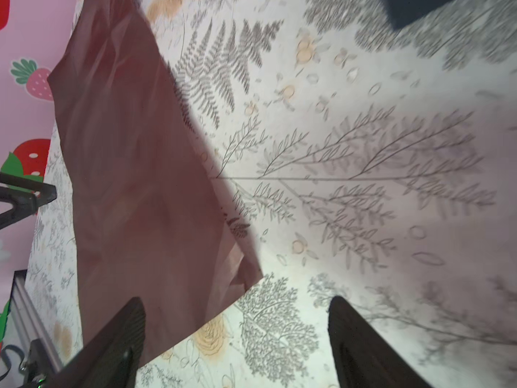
How far must you still advance to be level with the paper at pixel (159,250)?
(A) 0.12 m (B) 0.05 m
A
How far across, left or right, is the paper from the jaws?
(A) left 0.07 m (B) right 0.07 m
A
